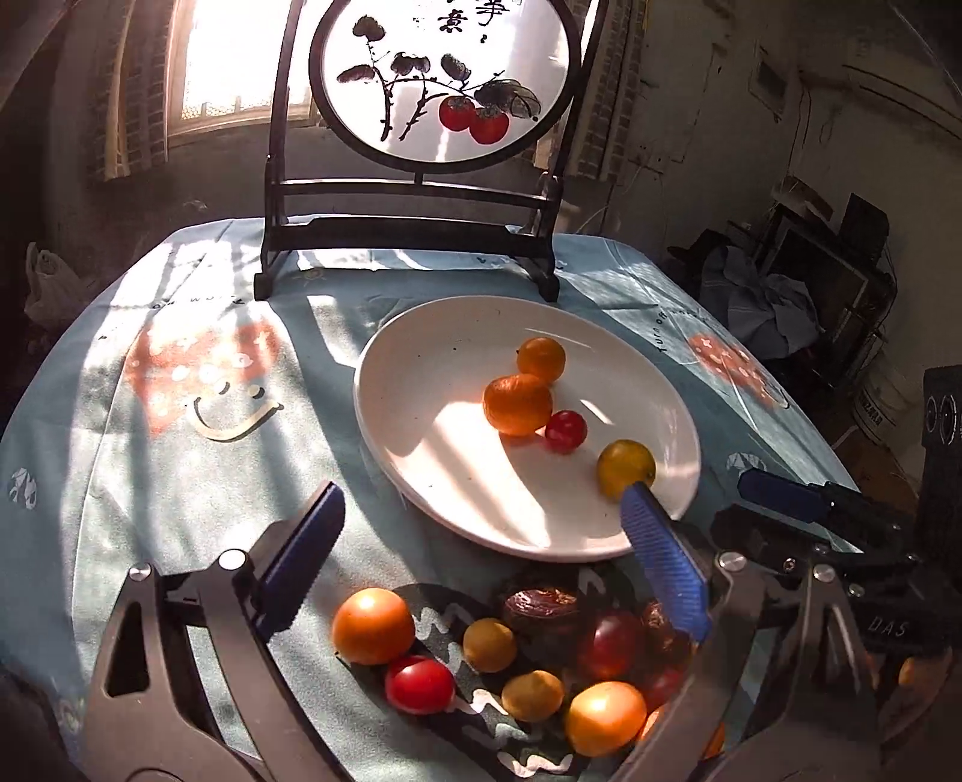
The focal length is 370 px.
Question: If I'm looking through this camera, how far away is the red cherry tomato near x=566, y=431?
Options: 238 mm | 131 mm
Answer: 238 mm

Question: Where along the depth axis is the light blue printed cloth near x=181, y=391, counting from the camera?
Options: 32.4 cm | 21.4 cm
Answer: 21.4 cm

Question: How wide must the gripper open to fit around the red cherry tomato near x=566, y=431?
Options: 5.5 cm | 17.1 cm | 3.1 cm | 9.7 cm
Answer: 3.1 cm

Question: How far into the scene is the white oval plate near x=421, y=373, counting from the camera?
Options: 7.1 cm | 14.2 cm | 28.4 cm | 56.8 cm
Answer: 28.4 cm

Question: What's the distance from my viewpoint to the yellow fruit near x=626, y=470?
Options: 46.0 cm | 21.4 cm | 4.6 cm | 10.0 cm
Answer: 21.4 cm

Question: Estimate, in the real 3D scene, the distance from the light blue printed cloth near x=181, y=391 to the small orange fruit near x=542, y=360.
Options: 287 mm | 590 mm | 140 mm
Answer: 287 mm

